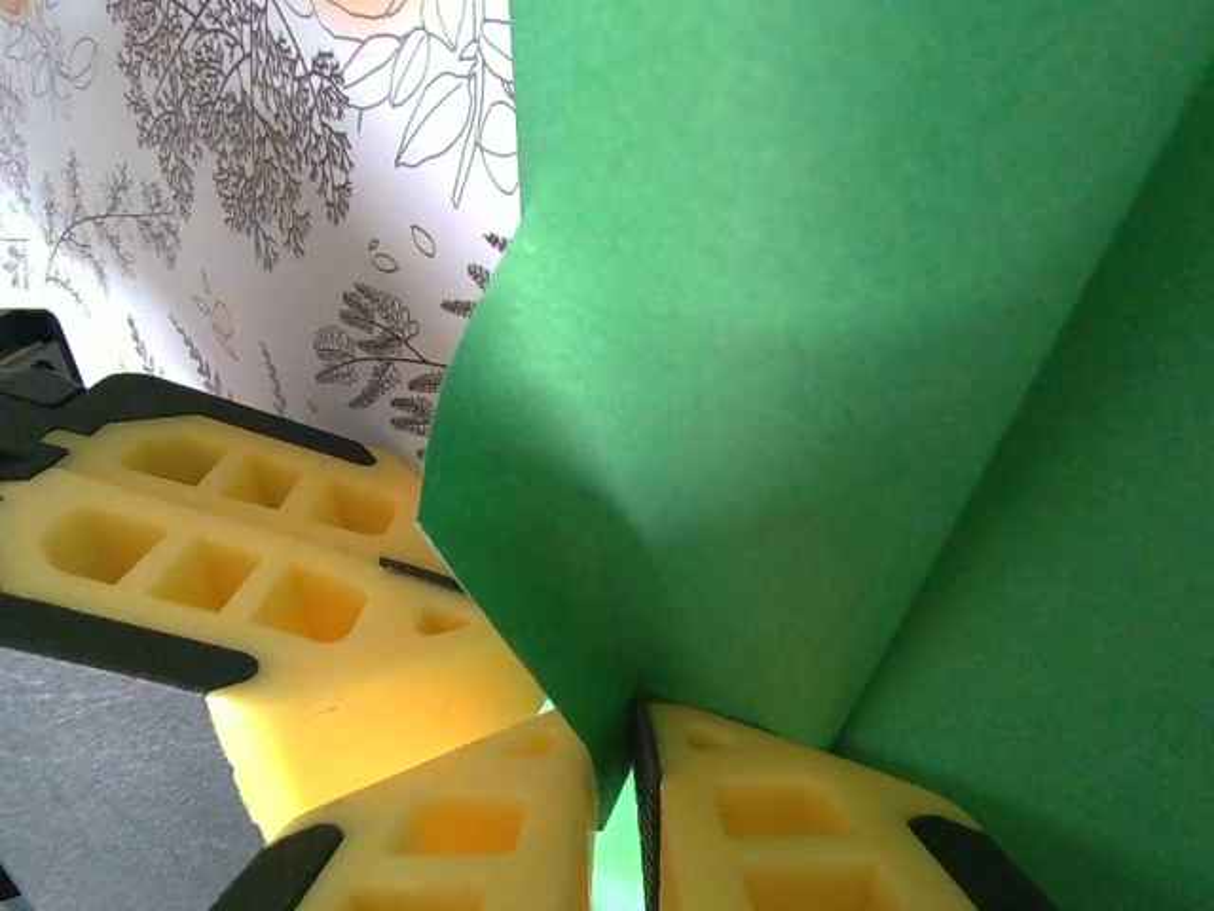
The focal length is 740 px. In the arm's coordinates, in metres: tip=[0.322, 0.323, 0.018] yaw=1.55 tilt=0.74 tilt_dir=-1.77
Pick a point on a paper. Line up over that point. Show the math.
Paper: at (816, 342)
Where the gripper would land: (622, 737)
Gap right in the picture ~ 0.023 m
Gap up in the picture ~ 0.052 m
Picture right, in the arm's axes = (cos(yaw), sin(yaw)) = (cos(1.55), sin(1.55)) = (0.021, 1.000)
Picture up, in the arm's axes = (-sin(yaw), cos(yaw)) = (-1.000, 0.021)
Move = gap right * picture right + gap up * picture up = 0.023 * (0.021, 1.000) + 0.052 * (-1.000, 0.021) = (-0.052, 0.024) m
Target = tip + move = (0.322, 0.323) + (-0.052, 0.024) = (0.270, 0.347) m
Distance to move = sqrt((-0.052)**2 + 0.024**2) = 0.057 m
Lined up to begin with (within 0.02 m)? 0.057 >= 0.02, so no
